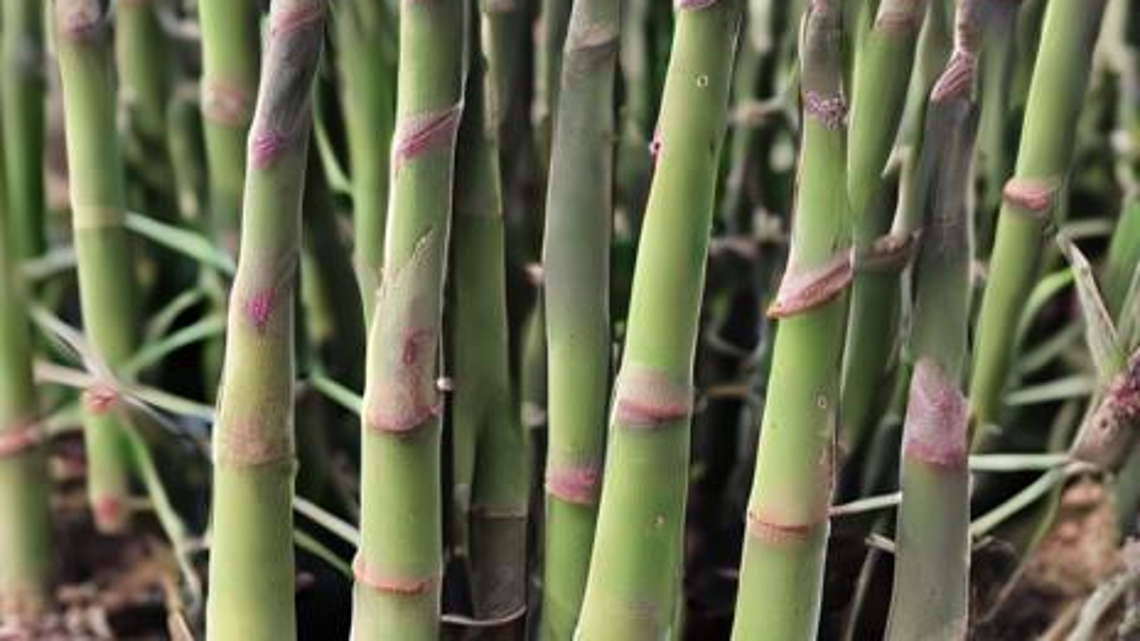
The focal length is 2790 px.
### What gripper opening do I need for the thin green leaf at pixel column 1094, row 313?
Around 0.004 m.

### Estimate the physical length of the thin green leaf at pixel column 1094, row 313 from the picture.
Around 0.027 m.

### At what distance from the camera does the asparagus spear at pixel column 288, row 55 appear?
Around 0.466 m.

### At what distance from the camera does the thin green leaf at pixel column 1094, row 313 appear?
Around 0.518 m.

